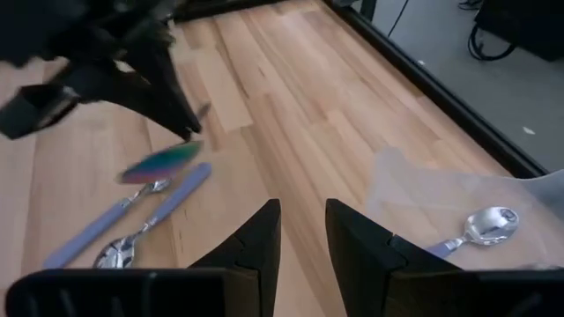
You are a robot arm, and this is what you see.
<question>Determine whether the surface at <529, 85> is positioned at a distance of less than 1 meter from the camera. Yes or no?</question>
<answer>No.</answer>
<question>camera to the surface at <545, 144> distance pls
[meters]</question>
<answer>1.430 meters.</answer>
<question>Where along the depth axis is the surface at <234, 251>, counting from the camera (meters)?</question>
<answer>0.065 meters.</answer>
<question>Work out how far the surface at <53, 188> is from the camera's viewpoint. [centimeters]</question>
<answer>33.1 centimeters.</answer>
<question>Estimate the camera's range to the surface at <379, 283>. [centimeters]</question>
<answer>6.5 centimeters.</answer>
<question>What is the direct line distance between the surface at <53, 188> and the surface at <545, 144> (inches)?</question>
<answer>76.8 inches.</answer>
